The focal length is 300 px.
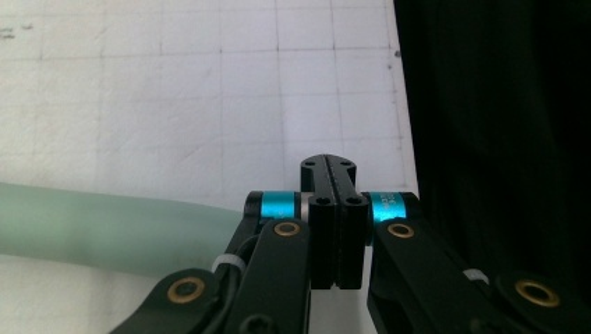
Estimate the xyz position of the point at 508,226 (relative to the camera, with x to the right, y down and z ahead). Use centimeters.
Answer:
(16.5, 4.6, 23.4)

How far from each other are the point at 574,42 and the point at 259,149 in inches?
9.58

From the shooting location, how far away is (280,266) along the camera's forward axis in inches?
2.14

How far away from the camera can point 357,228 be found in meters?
0.070

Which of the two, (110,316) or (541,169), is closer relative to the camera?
(110,316)

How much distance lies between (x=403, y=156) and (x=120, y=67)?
120mm

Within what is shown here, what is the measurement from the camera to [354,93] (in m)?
0.124

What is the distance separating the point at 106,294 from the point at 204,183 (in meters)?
0.052

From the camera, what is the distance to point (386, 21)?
0.426ft

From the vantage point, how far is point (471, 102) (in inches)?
9.54

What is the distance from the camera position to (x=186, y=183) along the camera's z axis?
4.55 inches

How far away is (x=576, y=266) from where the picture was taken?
8.32 inches

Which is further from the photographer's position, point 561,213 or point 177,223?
point 561,213

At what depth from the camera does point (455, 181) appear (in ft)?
0.840

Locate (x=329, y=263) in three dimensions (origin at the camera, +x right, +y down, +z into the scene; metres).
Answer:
(0.008, 0.023, 0.070)

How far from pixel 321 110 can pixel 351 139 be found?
17 millimetres

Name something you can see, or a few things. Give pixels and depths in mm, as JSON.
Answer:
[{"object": "handle", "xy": [105, 226], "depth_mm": 96}]

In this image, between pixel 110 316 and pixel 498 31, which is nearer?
pixel 110 316
